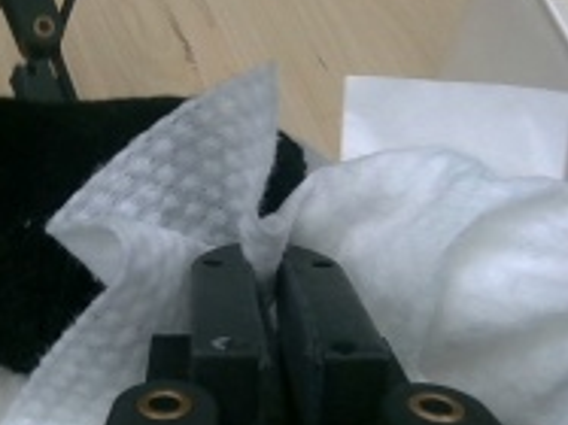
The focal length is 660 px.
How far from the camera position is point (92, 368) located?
0.326 ft

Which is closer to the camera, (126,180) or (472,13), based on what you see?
(126,180)

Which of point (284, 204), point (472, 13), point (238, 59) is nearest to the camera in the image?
point (284, 204)

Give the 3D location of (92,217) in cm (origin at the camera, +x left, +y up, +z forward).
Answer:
(3.3, -0.1, 11.0)

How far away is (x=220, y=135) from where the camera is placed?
0.411 feet

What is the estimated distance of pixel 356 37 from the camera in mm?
460

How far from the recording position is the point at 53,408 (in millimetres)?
96

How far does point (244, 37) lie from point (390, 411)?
404 mm

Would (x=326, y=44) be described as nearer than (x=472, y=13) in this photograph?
No

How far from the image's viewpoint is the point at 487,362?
99mm

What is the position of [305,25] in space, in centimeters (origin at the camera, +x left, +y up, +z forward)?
(-1.2, 12.6, 46.1)

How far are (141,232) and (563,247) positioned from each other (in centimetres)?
6.5

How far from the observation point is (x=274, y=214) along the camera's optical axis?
0.129 m

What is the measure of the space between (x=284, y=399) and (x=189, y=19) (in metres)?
0.403

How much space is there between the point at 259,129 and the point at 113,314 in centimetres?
5.0

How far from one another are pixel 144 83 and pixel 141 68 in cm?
1.4

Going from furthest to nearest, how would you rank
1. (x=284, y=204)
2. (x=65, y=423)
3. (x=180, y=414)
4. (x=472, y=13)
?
(x=472, y=13), (x=284, y=204), (x=65, y=423), (x=180, y=414)

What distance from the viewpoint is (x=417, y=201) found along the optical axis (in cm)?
11.6

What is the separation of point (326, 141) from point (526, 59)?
14.8 centimetres

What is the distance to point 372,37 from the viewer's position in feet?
1.515

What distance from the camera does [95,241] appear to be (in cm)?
10.9

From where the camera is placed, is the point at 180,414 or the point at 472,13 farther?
the point at 472,13

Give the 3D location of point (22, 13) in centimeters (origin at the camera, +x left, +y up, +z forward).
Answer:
(6.5, 5.0, 16.0)
